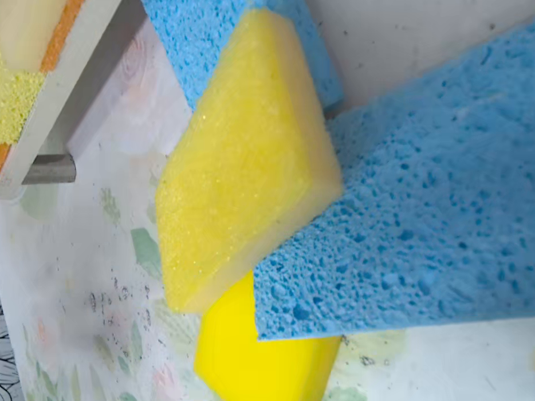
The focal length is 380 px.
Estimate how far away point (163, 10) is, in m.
0.189
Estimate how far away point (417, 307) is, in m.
0.119
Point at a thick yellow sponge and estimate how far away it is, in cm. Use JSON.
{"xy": [251, 178], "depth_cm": 13.1}
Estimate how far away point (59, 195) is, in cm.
38.9
